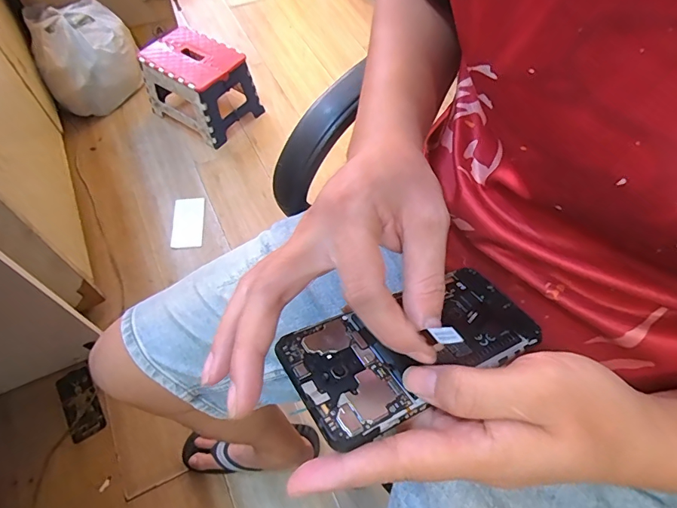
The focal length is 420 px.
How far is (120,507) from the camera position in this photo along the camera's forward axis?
2.751ft

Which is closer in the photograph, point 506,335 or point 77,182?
point 506,335

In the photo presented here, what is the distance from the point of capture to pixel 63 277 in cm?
90.8

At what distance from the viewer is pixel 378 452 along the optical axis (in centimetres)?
19.6

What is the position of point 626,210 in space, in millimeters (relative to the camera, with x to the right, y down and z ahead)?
(141, -21, 207)

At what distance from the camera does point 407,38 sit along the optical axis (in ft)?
1.096

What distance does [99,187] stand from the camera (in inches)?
48.91

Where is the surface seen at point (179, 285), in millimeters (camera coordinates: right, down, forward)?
(-181, 36, 483)

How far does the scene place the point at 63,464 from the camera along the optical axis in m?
0.876

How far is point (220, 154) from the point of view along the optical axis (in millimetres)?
1327

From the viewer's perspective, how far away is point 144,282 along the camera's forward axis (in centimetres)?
111.1

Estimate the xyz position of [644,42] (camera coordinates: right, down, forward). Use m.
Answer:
(0.130, -0.090, 0.180)

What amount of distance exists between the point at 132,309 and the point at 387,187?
1.244 feet

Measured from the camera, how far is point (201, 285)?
1.491ft

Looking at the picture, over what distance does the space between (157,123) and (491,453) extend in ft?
4.865

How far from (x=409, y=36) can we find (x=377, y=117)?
0.296 ft

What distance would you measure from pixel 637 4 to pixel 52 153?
4.659 ft

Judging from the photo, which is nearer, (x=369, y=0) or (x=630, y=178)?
(x=630, y=178)

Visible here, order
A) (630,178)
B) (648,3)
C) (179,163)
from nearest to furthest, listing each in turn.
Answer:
(648,3), (630,178), (179,163)

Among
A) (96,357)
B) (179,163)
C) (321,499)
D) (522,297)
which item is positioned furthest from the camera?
(179,163)

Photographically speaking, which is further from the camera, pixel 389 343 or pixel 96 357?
pixel 96 357

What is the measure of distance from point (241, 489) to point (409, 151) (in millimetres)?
835

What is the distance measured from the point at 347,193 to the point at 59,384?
1031 mm
